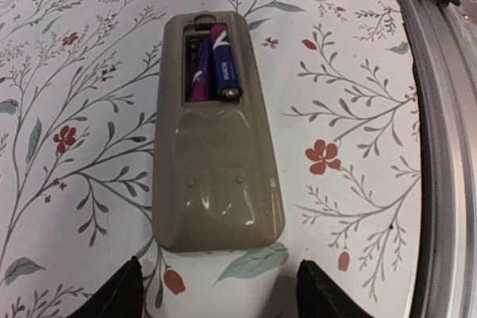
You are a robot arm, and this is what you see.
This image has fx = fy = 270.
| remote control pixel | <214, 157> |
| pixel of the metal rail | <445, 149> |
